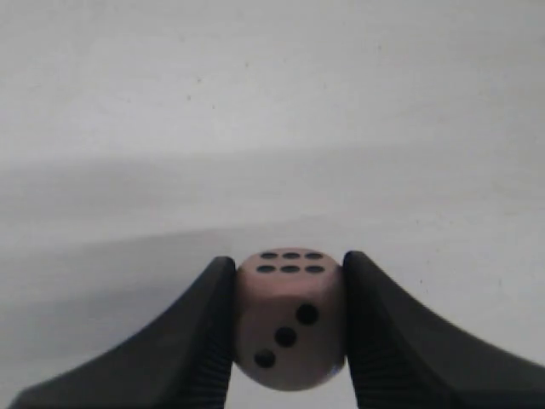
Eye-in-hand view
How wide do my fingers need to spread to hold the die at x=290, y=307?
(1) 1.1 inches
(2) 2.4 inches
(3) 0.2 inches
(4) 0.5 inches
1
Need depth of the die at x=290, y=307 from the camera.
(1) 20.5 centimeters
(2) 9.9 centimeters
2
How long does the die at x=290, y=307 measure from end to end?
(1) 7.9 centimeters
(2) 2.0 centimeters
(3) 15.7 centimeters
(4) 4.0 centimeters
4
